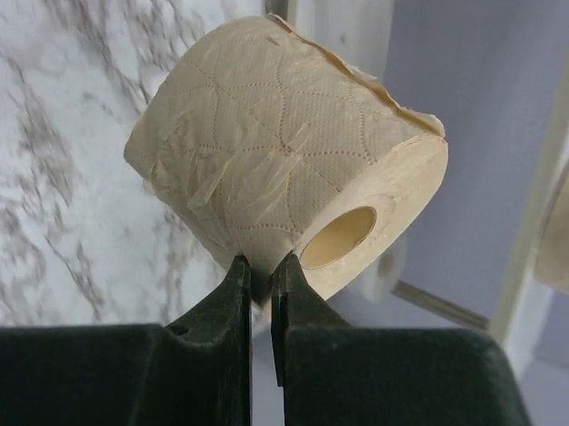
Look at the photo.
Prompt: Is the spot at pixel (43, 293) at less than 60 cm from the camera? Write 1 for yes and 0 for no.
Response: 1

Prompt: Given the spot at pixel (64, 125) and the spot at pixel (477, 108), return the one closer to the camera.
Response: The spot at pixel (64, 125).

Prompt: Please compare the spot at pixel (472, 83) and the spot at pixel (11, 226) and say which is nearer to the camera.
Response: The spot at pixel (11, 226).

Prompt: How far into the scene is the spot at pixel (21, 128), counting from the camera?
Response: 31.5 cm.

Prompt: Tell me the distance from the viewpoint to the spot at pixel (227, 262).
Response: 14.4 cm.

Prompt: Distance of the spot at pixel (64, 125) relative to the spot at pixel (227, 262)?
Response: 28.8 cm.

